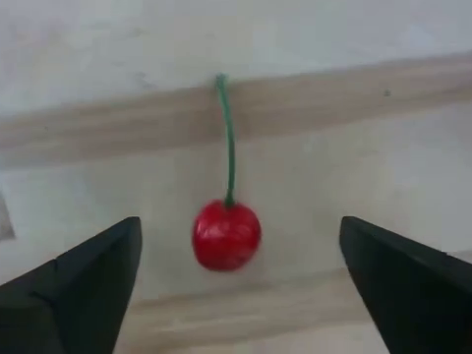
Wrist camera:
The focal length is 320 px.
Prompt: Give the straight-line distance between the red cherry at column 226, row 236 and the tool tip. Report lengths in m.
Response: 0.015 metres

